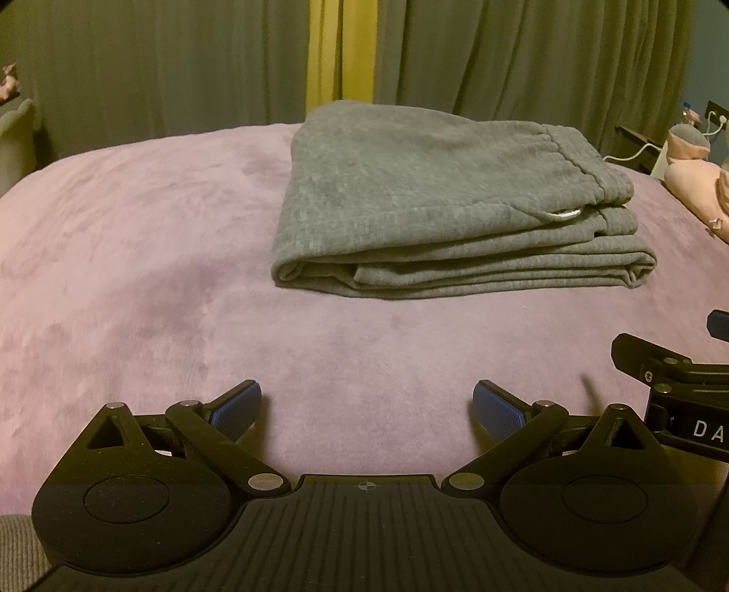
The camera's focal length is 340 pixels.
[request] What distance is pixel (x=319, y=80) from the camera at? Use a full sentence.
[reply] Seen from the camera, pixel (x=319, y=80) lies at a depth of 0.89 metres.
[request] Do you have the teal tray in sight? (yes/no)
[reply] no
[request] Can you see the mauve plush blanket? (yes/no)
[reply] yes
